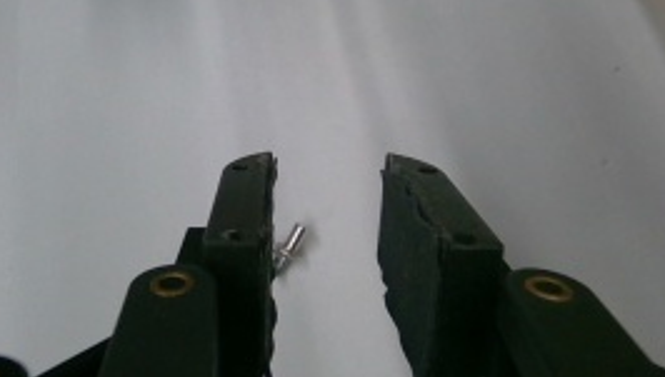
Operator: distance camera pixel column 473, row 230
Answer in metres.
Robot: ~0.079 m.
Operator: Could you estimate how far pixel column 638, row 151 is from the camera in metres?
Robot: ~0.185 m.
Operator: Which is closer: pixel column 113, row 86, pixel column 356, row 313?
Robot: Pixel column 356, row 313.
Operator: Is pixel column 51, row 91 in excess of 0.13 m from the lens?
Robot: Yes.
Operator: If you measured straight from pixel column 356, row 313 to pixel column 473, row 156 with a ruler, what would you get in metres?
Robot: ~0.065 m.
